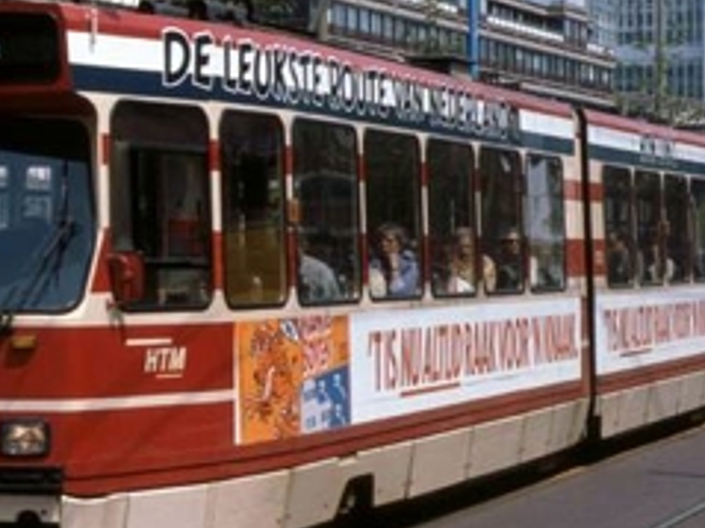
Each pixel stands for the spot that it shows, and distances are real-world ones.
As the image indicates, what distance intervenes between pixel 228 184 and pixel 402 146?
3012 millimetres

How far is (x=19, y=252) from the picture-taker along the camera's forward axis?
1200 cm

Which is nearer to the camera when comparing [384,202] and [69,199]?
[69,199]

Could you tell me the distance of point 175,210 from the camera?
12.6m

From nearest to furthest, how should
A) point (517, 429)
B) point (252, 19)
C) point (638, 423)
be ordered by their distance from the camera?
point (252, 19)
point (517, 429)
point (638, 423)

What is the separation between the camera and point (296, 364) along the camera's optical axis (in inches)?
540

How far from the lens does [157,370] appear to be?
40.3 ft

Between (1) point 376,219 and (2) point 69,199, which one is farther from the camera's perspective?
(1) point 376,219

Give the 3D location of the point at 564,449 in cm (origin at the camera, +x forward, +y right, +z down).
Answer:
(2020, 176, 154)

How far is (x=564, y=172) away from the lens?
20.1 m

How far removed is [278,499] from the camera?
13.5 meters

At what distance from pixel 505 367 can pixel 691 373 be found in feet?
24.2

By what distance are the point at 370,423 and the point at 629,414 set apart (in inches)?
300

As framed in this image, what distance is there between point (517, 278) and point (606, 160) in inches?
143

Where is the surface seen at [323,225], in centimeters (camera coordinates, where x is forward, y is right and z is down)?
(1422, -17, -23)

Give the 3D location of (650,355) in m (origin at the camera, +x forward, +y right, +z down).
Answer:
(22.84, 2.79, 0.85)

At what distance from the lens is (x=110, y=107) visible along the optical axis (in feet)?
40.0

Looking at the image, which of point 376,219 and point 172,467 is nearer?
point 172,467

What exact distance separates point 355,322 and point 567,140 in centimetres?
619

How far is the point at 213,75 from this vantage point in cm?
1306

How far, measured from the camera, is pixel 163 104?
12.6 metres

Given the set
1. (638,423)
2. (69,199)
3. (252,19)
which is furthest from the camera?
(638,423)

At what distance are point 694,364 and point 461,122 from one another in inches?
334
